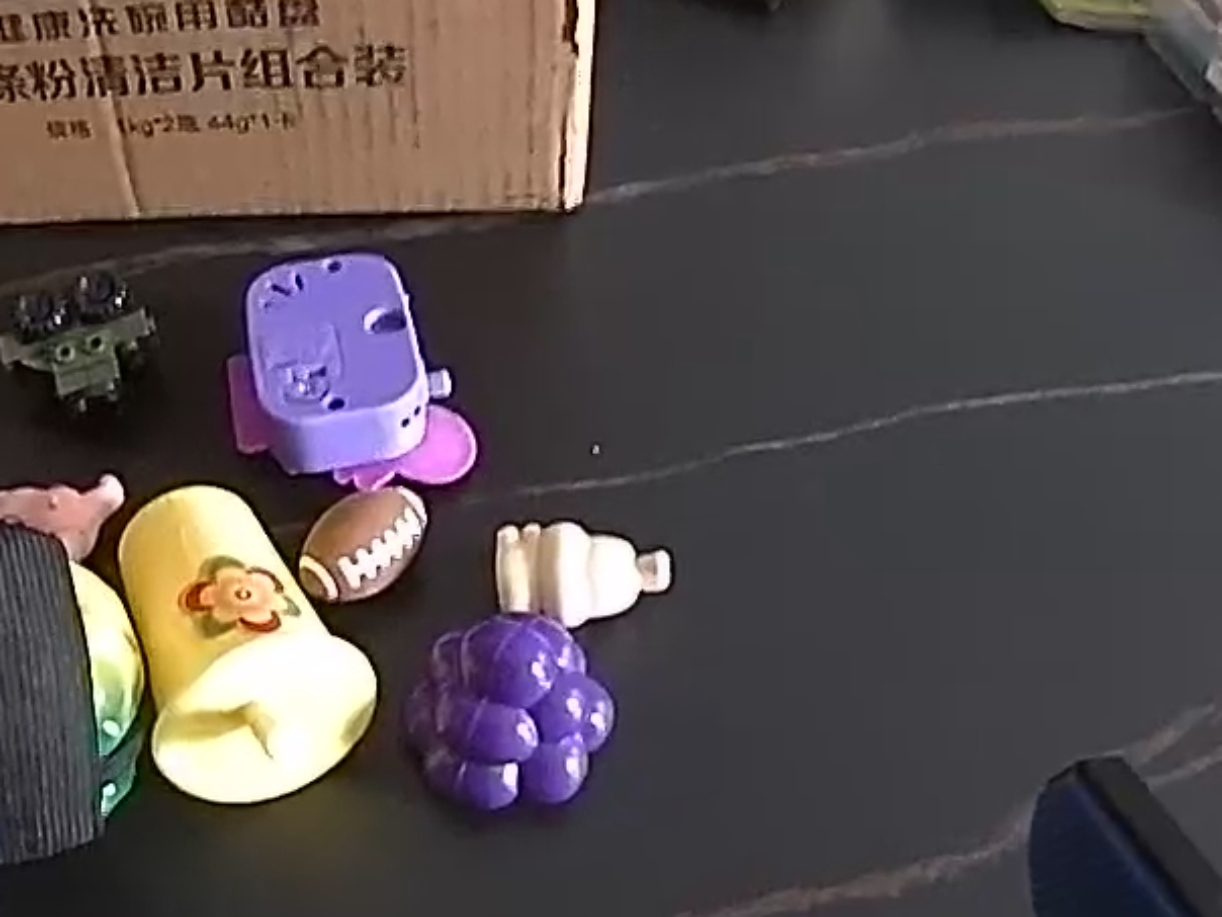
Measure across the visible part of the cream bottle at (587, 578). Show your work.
Actual size ≈ 3.4 cm
Endpoints: (493, 556), (650, 594)
Size in pixels = √((650 − 493)² + (594 − 556)²) = 162 px
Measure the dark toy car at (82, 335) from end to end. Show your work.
Actual size ≈ 3.2 cm
Endpoints: (44, 384), (124, 284)
Size in pixels = √((124 − 44)² + (384 − 284)²) = 128 px
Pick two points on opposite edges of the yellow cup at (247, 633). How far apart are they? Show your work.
Actual size ≈ 6.4 cm
Endpoints: (219, 488), (280, 798)
Size in pixels = √((280 − 219)² + (798 − 488)²) = 316 px
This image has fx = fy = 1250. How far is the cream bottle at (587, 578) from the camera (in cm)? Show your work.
Depth = focal length × actual size / size in pixels = 1250 × 3.4 / 162 = 26.2 cm
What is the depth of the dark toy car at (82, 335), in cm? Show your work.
Depth = focal length × actual size / size in pixels = 1250 × 3.2 / 128 = 31.2 cm
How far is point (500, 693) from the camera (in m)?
0.22
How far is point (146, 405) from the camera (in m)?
0.31
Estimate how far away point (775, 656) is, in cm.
25.6
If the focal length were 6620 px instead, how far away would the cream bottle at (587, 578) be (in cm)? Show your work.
Depth = focal length × actual size / size in pixels = 6620 × 3.4 / 162 = 138.9 cm
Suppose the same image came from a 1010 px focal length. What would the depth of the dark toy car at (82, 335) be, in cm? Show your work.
Depth = focal length × actual size / size in pixels = 1010 × 3.2 / 128 = 25.2 cm
